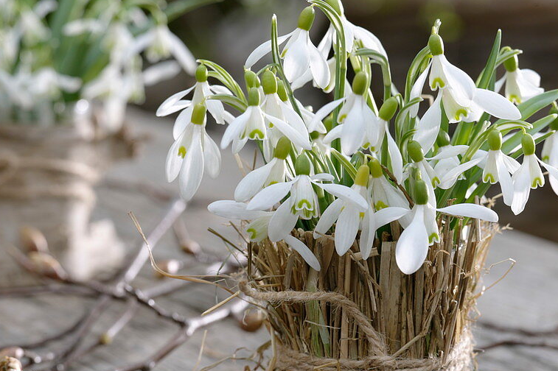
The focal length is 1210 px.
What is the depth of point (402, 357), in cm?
45.1
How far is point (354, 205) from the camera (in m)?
0.409
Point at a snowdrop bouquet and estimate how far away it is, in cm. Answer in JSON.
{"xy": [371, 140], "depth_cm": 40.9}
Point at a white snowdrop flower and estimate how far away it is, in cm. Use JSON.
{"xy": [428, 227], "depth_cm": 41.2}
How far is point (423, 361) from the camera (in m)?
0.451
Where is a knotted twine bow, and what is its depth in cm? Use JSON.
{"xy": [344, 369], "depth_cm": 44.6}
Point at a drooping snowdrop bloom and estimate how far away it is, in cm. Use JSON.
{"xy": [461, 90], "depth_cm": 41.5}
